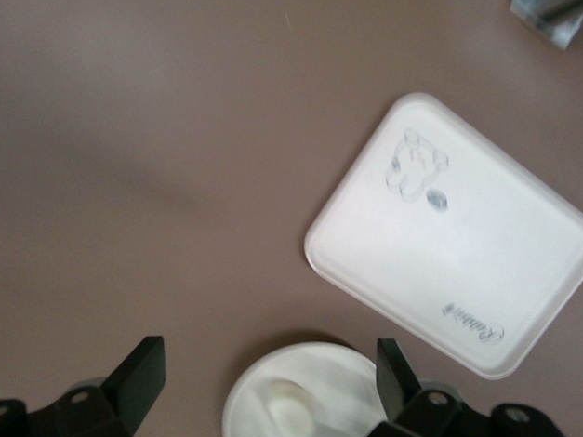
Is it more than 30 cm from the camera to pixel column 466, row 233? -> yes
Depth estimate for pixel column 399, row 205, please. I need it in cm. -> 38.4 cm
i need the depth for pixel column 526, row 350
I need it in cm. -> 42.4 cm
Estimate how far from the lens pixel column 539, row 78 is. I need it in cm. -> 38.0 cm
Say the depth of pixel column 37, row 259. I need it in cm. -> 36.9 cm
Tell me how far into the scene pixel column 100, row 231 sits, measured from the camera. I need it in cm. -> 36.9 cm
I want to know how far pixel column 181, row 82 is from the camera. I need it in cm. -> 35.4 cm
Now find how far pixel column 181, row 82 is from pixel column 37, row 259. I need it in cm. -> 23.5 cm
